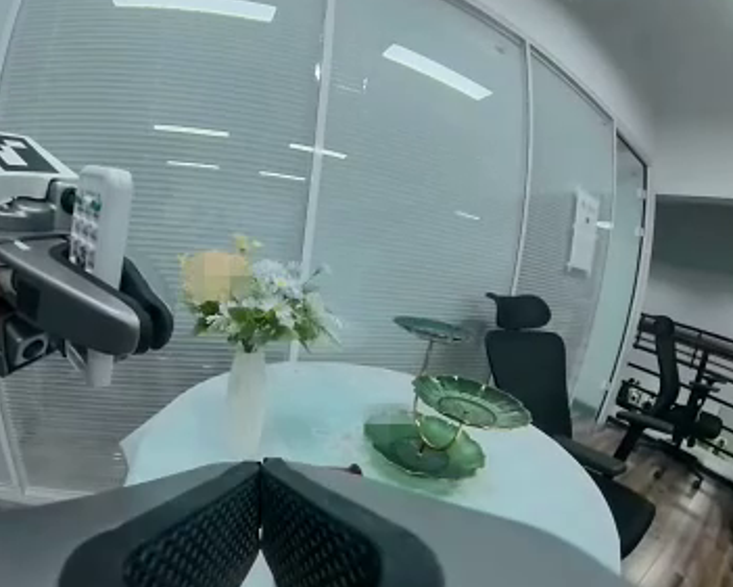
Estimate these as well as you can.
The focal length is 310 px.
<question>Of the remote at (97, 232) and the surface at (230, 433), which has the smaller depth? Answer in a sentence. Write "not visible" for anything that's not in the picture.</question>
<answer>It's the remote at (97, 232).</answer>
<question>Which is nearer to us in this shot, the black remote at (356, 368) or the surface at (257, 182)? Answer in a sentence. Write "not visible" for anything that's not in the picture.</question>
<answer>not visible</answer>
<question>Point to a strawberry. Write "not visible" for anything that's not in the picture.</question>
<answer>not visible</answer>
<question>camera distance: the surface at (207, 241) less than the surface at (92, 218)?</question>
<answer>no</answer>
